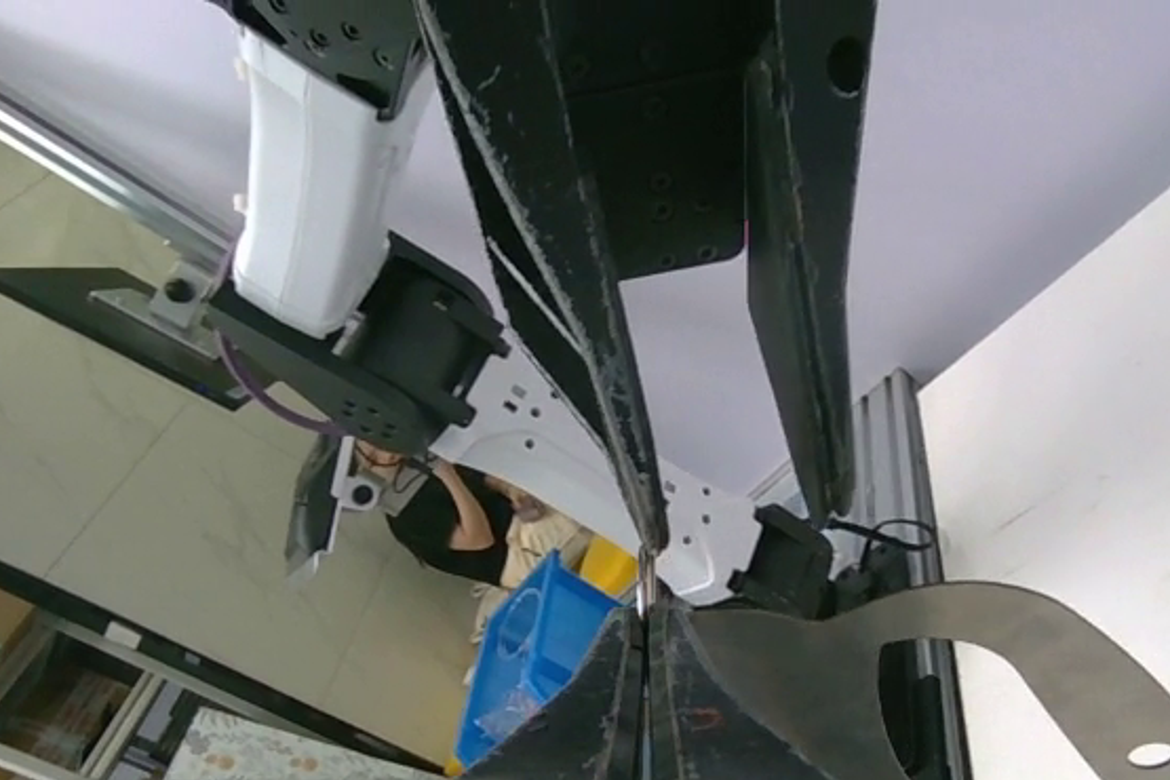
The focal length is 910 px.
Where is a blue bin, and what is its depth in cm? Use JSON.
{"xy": [547, 622], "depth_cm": 96.3}
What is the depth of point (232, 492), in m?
2.82
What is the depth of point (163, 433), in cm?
278.7
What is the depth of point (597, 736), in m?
0.09
